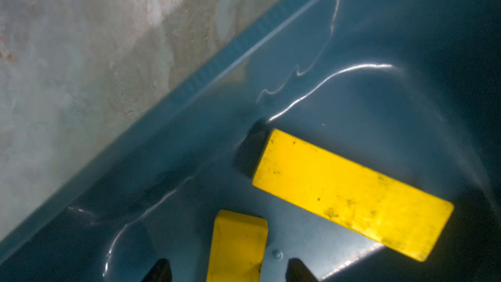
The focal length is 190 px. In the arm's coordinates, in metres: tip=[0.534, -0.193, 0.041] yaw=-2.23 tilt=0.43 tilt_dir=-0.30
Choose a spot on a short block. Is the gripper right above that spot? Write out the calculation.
Short block: at (235, 266)
Going straight down, the gripper lands at: (230, 256)
Error right in the image ~ 0.001 m
Error up in the image ~ -0.005 m
Image right, in the arm's axes = (cos(yaw), sin(yaw)) = (cos(-2.23), sin(-2.23)) = (-0.612, -0.790)
Image up, in the arm's axes = (-sin(yaw), cos(yaw)) = (0.790, -0.612)
Move = error right * image right + error up * image up = 0.001 * (-0.612, -0.790) + (-0.005) * (0.790, -0.612) = (-0.005, 0.002) m
Goal = tip + move = (0.534, -0.193) + (-0.005, 0.002) = (0.529, -0.191) m
Length of the move = sqrt((-0.005)**2 + 0.002**2) = 0.005 m
Lined up (within 0.02 m)? 0.005 < 0.02, so yes
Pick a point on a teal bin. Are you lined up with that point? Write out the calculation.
Teal bin: at (385, 39)
Going straight down, the gripper lands at: (230, 256)
Error right in the image ~ 0.067 m
Error up in the image ~ 0.099 m
Image right, in the arm's axes = (cos(yaw), sin(yaw)) = (cos(-2.23), sin(-2.23)) = (-0.612, -0.790)
Image up, in the arm's axes = (-sin(yaw), cos(yaw)) = (0.790, -0.612)
Move = error right * image right + error up * image up = 0.067 * (-0.612, -0.790) + 0.099 * (0.790, -0.612) = (0.037, -0.114) m
Goal = tip + move = (0.534, -0.193) + (0.037, -0.114) = (0.571, -0.307) m
Length of the move = sqrt(0.037**2 + (-0.114)**2) = 0.120 m
Lined up (within 0.02 m)? 0.120 >= 0.02, so no
